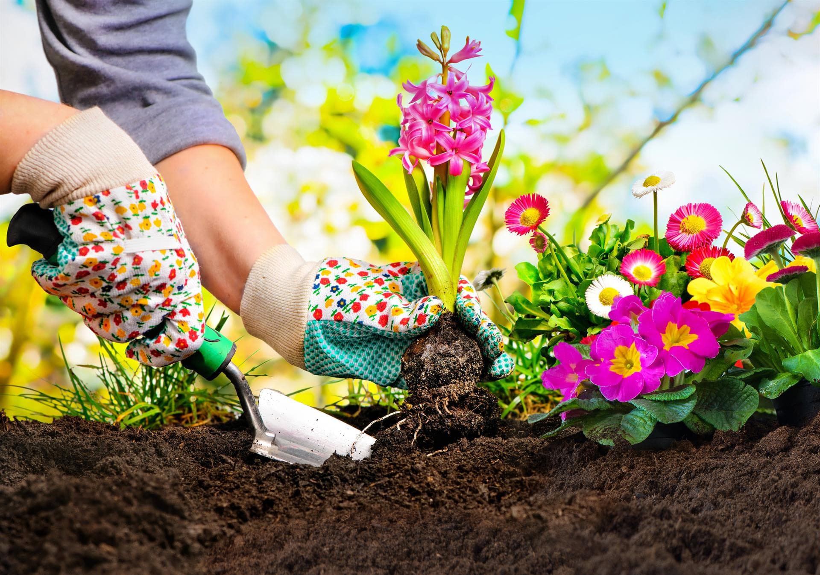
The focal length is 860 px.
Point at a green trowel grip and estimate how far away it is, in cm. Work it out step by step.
Position in the image: (212, 354)
Edges: (197, 372), (226, 337)
Size in pixels = √((226 - 197)² + (372 - 337)²) = 45 px
Real size ≈ 3.5 cm
Distance from the camera = focal length × real size / size in pixels = 860 × 3.5 / 45 = 66.9 cm
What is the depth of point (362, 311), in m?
0.67
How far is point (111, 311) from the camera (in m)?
0.64
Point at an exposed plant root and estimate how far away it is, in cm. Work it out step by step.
Position in the image: (443, 392)
Edges: (428, 448), (459, 323)
Size in pixels = √((459 - 428)² + (448 - 323)²) = 129 px
Real size ≈ 9.4 cm
Distance from the camera = focal length × real size / size in pixels = 860 × 9.4 / 129 = 62.7 cm
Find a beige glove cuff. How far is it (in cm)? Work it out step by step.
Position in the image: (80, 161)
Edges: (11, 180), (138, 146)
Size in pixels = √((138 - 11)² + (180 - 146)²) = 131 px
Real size ≈ 9.1 cm
Distance from the camera = focal length × real size / size in pixels = 860 × 9.1 / 131 = 59.7 cm
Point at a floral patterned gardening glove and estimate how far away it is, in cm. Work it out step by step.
Position in the image: (353, 314)
Edges: (243, 297), (501, 337)
Size in pixels = √((501 - 243)² + (337 - 297)²) = 261 px
Real size ≈ 21.1 cm
Distance from the camera = focal length × real size / size in pixels = 860 × 21.1 / 261 = 69.5 cm
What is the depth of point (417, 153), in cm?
64.1
